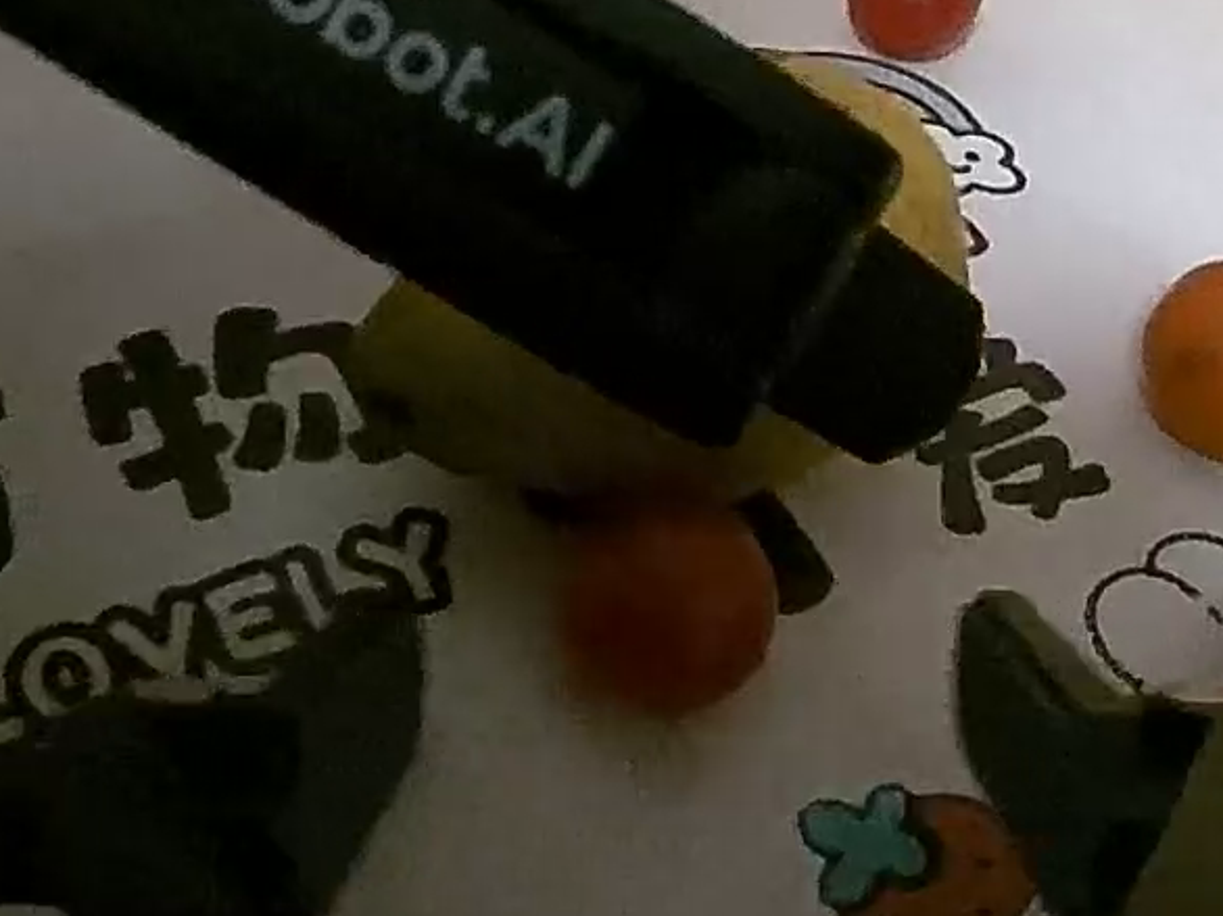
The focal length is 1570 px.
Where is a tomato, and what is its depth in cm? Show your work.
Position in the image: (673, 604)
Edges: (556, 612), (777, 612)
Span in the image = 777 - 556 = 221 px
Real span ≈ 2.5 cm
Distance from the camera = focal length · real span / span in the image = 1570 · 2.5 / 221 = 17.8 cm
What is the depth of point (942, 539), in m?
0.201
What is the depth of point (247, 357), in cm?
20.6
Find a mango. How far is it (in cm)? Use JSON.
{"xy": [464, 412], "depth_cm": 17.4}
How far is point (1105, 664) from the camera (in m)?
0.189
